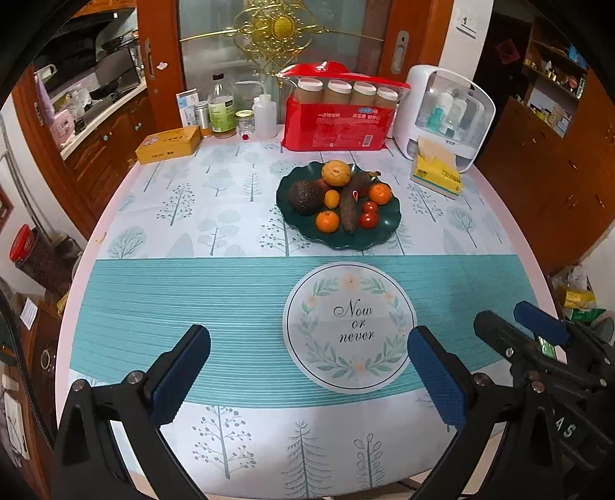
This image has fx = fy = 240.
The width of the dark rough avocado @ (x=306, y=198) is 2.3 inches.
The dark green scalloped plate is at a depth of 15.7 inches.
